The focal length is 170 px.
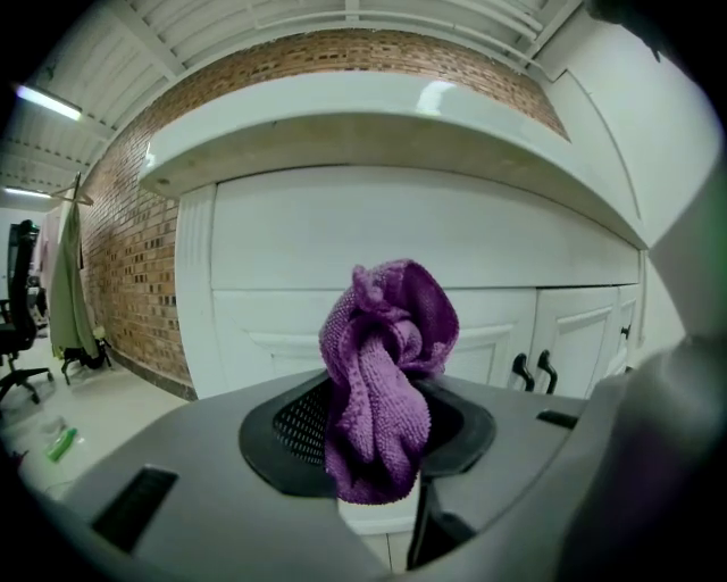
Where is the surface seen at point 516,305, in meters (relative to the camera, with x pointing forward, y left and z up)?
(0.117, -0.130, -0.016)

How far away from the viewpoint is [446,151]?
3.51 inches

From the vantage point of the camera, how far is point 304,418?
70 mm

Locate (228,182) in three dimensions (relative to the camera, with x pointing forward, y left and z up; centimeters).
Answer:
(10.4, 10.9, 8.4)

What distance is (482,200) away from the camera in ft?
0.360

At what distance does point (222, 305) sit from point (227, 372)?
0.195ft

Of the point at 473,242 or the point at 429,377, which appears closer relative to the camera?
the point at 429,377

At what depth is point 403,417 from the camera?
0.206 ft

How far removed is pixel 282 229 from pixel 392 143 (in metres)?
0.091

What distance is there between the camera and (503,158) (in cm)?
8.2

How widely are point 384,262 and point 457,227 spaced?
0.060 metres

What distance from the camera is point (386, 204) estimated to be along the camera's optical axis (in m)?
0.109

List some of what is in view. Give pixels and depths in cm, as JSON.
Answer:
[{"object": "cloth", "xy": [386, 376], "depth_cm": 7.3}]

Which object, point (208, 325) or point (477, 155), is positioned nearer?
point (477, 155)

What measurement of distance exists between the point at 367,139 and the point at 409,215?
2.18 inches

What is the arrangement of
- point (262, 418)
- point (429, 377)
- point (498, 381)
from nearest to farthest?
point (262, 418), point (429, 377), point (498, 381)

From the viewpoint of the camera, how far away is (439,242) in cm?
11.2

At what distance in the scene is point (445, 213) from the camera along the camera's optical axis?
0.362ft
